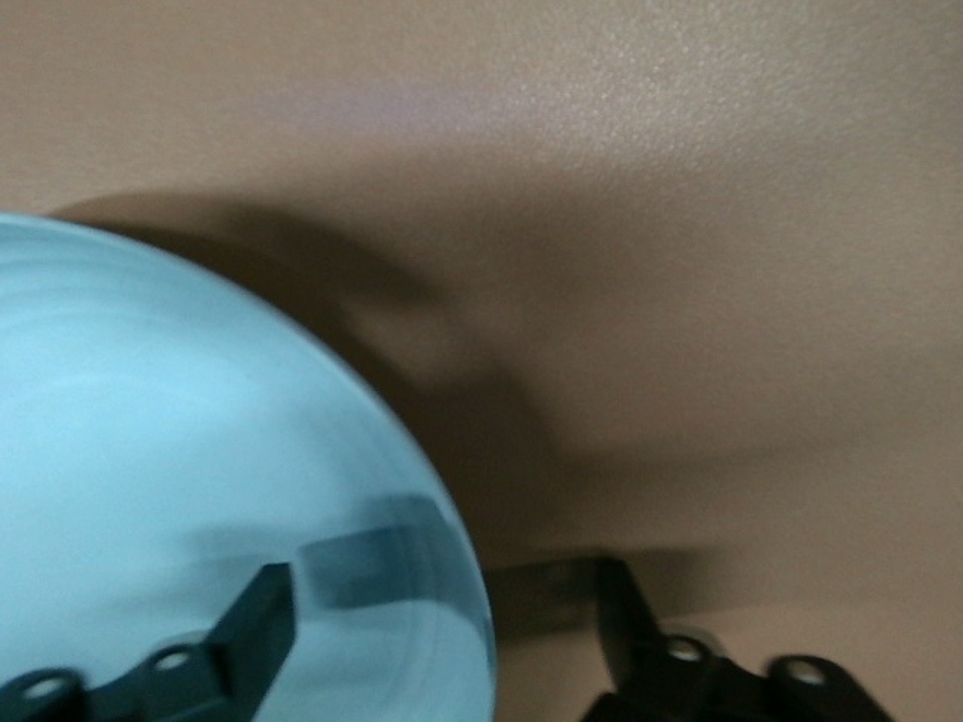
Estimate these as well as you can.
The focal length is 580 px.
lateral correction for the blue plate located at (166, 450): Left.
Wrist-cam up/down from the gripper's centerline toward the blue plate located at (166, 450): Up.
